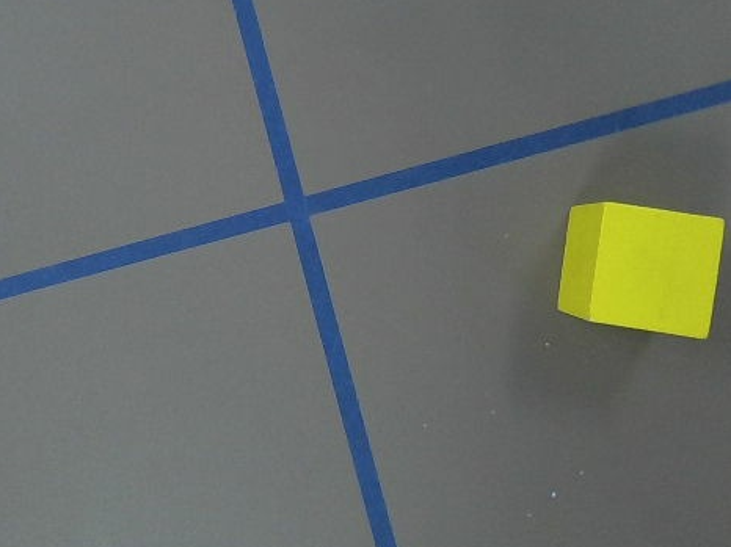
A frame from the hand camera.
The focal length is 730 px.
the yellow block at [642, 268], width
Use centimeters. Roughly 6.5 centimeters
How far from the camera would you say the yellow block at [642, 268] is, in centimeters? Roughly 30.2 centimeters
